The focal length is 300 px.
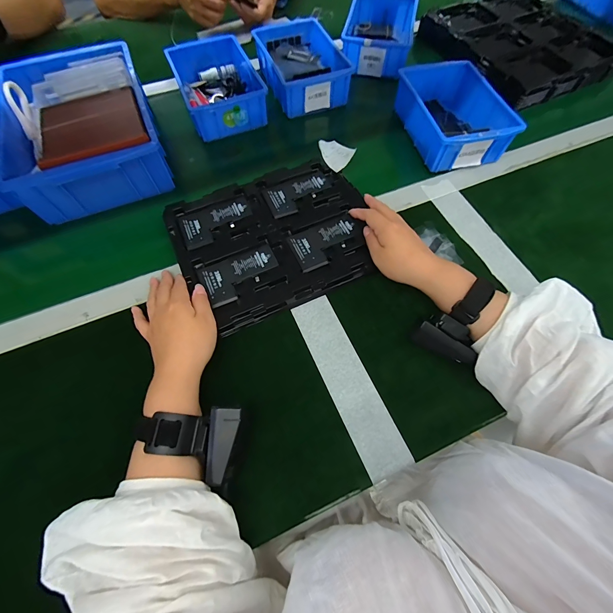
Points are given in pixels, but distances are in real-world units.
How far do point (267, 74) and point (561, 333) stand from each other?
636 millimetres

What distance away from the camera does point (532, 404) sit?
0.966 ft

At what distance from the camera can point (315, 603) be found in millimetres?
194

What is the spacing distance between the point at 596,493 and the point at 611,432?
5.8 cm

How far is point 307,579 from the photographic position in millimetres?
208

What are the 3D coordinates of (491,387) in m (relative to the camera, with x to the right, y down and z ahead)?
(0.204, 0.090, 0.327)

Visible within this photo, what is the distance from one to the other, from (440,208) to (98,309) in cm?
50.6

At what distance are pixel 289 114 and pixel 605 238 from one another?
550 mm

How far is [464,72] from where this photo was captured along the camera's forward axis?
0.530 metres

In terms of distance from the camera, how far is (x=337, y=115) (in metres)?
0.574

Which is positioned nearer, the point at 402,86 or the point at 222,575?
the point at 222,575

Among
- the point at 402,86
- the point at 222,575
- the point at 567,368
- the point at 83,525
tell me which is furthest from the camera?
the point at 402,86

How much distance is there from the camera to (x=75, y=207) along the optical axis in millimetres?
436

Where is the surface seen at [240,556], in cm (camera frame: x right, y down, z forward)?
(-5.7, 21.8, 25.7)

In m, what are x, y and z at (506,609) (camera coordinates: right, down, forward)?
(0.115, 0.175, 0.170)

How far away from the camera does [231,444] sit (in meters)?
0.277

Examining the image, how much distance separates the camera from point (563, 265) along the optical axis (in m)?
0.419

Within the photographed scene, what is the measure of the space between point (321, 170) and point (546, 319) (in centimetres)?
35.8

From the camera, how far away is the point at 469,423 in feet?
1.066

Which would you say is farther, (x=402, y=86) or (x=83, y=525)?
(x=402, y=86)

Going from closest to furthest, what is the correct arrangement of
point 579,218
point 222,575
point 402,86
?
point 222,575
point 579,218
point 402,86

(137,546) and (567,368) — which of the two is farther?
(567,368)

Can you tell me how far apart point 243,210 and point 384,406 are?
0.327 m
